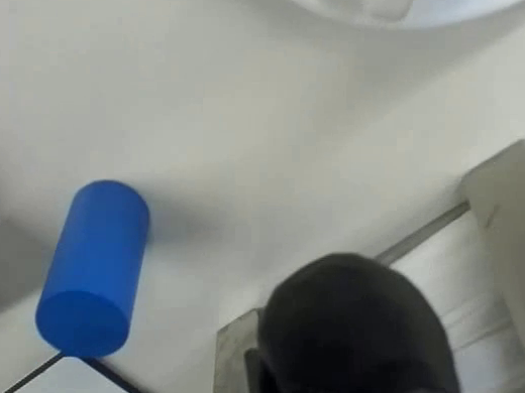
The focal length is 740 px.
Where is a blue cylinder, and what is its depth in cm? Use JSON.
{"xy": [88, 295], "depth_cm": 21.9}
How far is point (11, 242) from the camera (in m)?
0.283
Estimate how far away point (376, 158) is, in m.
0.251
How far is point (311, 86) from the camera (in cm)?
23.5
